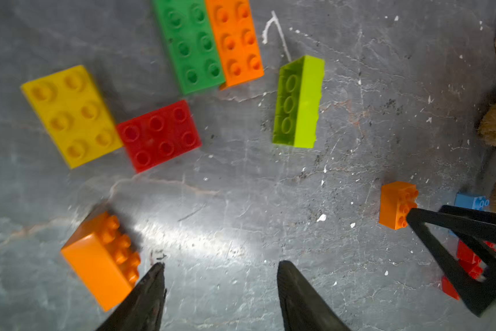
To nest the lime brick at pixel (302, 73) onto the orange brick at pixel (95, 251), which horizontal direction must the lime brick at pixel (302, 73) move as the camera sees it: left or right?
=> left
With left and right reversed by mistake, which of the orange brick at pixel (95, 251) or the lime brick at pixel (302, 73) would be picked as 'the one on the left'?
=> the lime brick
